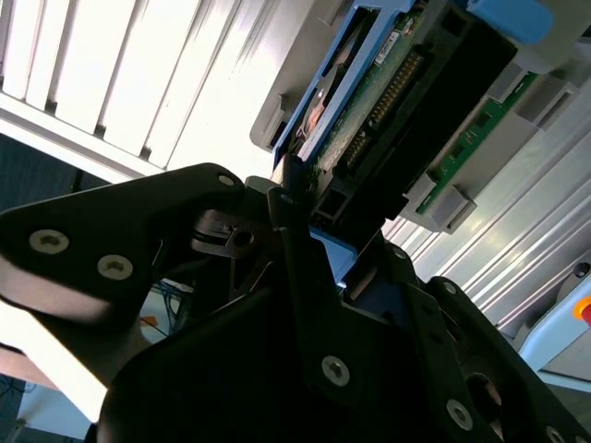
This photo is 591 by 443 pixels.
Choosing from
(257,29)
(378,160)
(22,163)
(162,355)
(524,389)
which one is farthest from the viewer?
(22,163)

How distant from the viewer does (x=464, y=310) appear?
111mm

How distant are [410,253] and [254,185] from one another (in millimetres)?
284

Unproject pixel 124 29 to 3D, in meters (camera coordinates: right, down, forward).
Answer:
(-0.125, -0.139, 0.264)

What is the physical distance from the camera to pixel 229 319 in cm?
7.5

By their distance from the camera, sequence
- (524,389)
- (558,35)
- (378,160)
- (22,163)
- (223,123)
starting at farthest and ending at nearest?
(22,163) > (223,123) > (558,35) > (378,160) > (524,389)

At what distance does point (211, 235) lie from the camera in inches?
4.21

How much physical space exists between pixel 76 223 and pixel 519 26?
11.7cm

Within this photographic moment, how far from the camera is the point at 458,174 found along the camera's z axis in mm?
323

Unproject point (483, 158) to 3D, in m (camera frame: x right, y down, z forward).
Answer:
(0.164, -0.053, 0.316)

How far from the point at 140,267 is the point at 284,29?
0.802ft

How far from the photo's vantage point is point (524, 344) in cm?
39.9

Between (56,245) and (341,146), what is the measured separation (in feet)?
0.28

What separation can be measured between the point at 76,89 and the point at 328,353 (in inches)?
12.14

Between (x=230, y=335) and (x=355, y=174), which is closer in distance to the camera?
(x=230, y=335)

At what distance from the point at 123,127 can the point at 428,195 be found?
26.3 centimetres

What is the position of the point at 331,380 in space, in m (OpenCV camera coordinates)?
(0.007, 0.029, 0.066)

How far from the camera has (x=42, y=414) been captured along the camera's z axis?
68.32 inches

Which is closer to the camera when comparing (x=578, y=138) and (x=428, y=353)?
(x=428, y=353)

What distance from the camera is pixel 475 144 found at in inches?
11.19

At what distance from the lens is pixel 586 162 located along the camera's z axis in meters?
0.33

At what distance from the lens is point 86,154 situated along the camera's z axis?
31.5cm

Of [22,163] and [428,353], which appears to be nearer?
[428,353]
